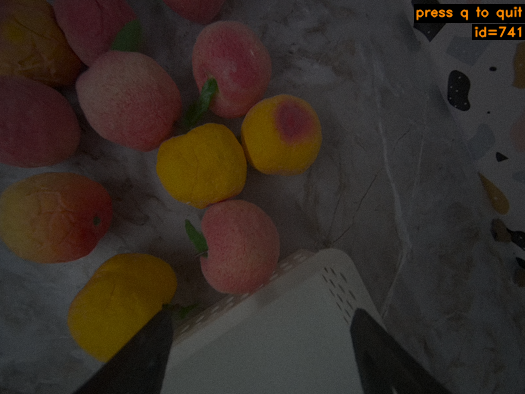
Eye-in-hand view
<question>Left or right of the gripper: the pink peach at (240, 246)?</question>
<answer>left</answer>
